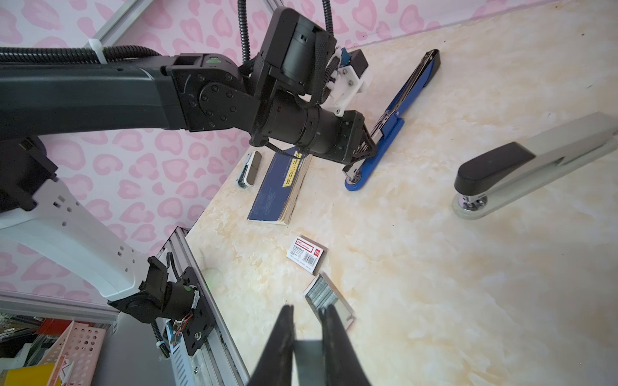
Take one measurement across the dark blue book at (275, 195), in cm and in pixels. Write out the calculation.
Actual size ≈ 15.5 cm
Opposite edges: (267, 221), (290, 156)
Size in the image = √((290 − 267)² + (221 − 156)²) = 69 px
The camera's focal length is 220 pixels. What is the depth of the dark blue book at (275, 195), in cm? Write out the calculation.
Distance from the camera = focal length × actual size ÷ size in the image = 220 × 15.5 ÷ 69 = 49.4 cm
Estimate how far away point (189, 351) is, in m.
0.404
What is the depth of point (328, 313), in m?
0.085
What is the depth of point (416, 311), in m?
0.248
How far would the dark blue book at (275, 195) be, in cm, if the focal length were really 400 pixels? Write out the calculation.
Distance from the camera = focal length × actual size ÷ size in the image = 400 × 15.5 ÷ 69 = 89.9 cm
